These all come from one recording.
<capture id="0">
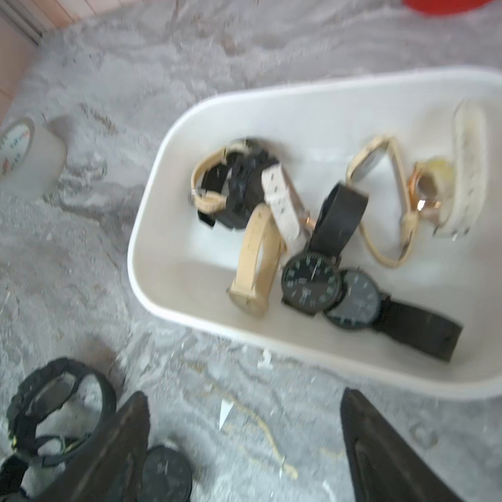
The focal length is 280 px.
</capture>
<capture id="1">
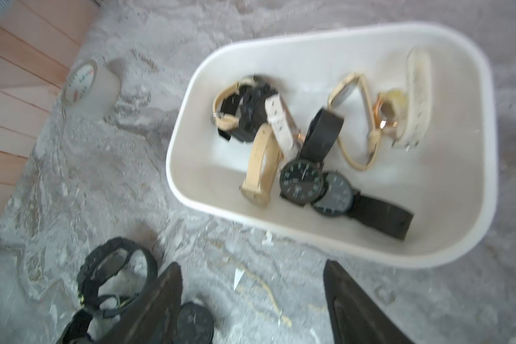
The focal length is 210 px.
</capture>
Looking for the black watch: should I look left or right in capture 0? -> right
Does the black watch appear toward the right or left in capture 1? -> right
